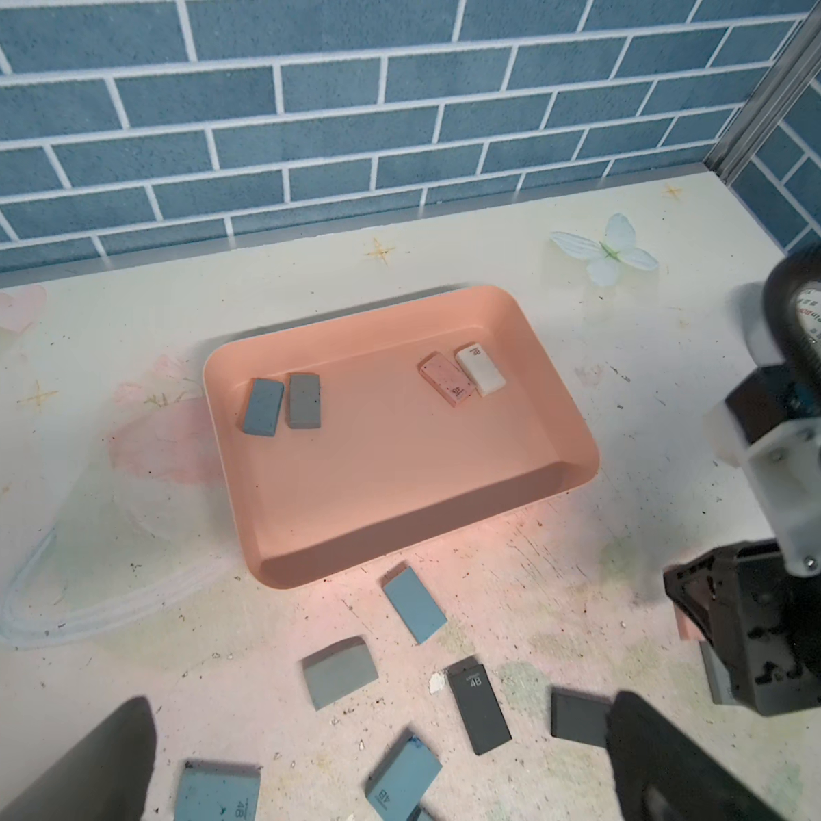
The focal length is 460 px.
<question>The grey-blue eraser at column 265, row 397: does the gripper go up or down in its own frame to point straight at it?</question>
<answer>down</answer>
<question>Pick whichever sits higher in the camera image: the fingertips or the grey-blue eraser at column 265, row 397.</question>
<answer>the grey-blue eraser at column 265, row 397</answer>
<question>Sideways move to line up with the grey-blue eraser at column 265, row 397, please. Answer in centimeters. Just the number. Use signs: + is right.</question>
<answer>-9.4</answer>
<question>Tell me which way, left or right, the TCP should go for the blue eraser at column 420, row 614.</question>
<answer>right</answer>
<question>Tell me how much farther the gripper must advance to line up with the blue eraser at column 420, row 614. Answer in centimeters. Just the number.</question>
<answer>17.2</answer>
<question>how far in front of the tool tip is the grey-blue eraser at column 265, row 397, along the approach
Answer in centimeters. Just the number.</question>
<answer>28.8</answer>
